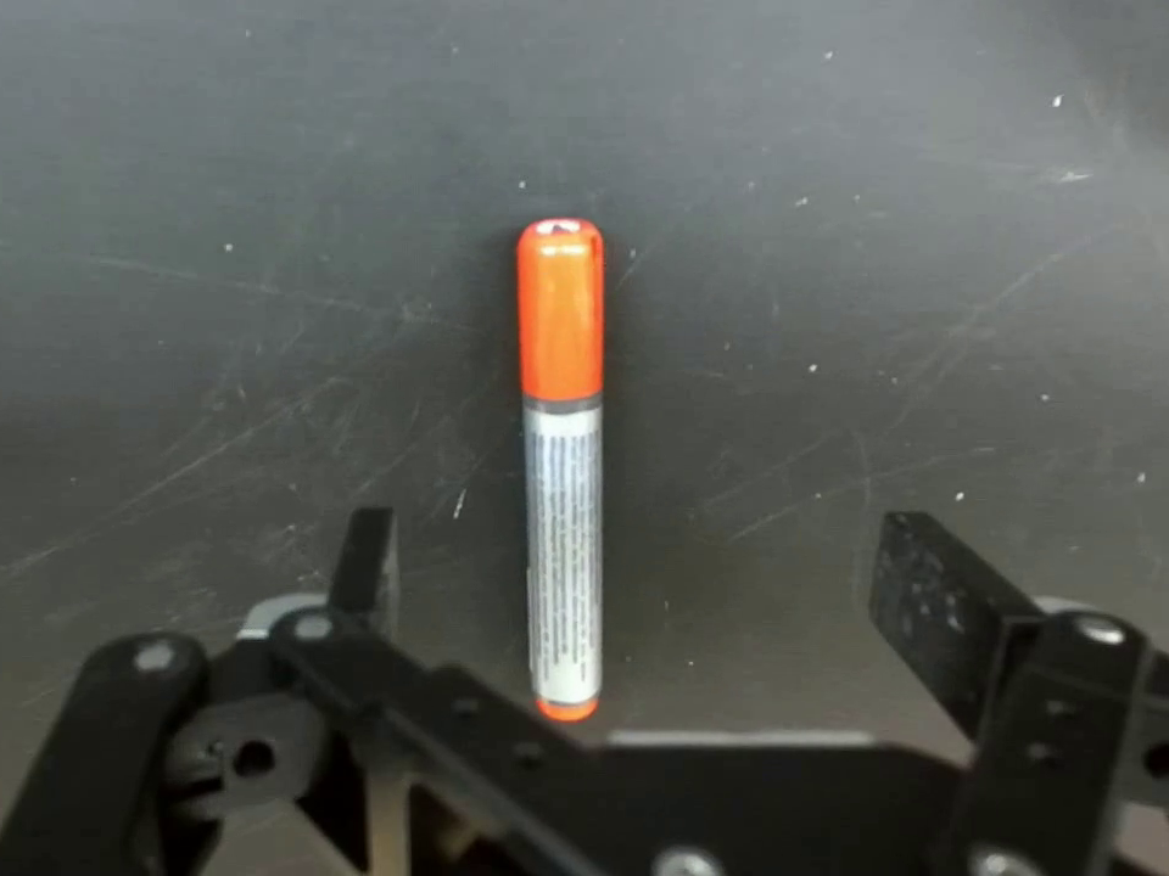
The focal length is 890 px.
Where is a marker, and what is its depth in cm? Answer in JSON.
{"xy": [559, 245], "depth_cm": 18.2}
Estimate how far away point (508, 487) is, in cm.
22.4
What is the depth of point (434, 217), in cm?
19.4
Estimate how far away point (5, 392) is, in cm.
21.0
